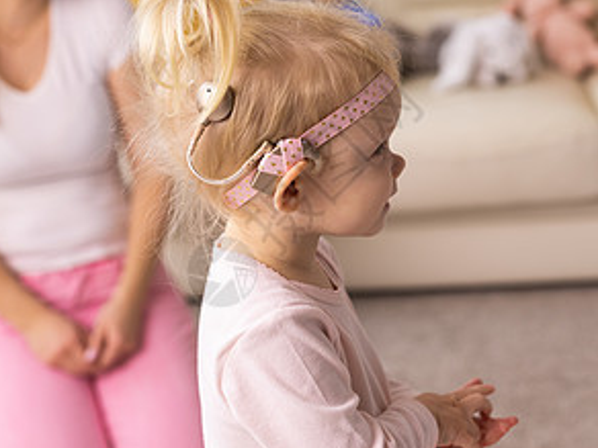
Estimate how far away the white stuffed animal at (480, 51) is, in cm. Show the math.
Opposite edges: (432, 83), (541, 64)
Physical span ≈ 25.9 cm
Apparent span = √((541 − 432)² + (83 − 64)²) = 111 px
Focal length ≈ 1060 px
Depth = focal length × physical span / apparent span = 1060 × 25.9 / 111 = 247.3 cm
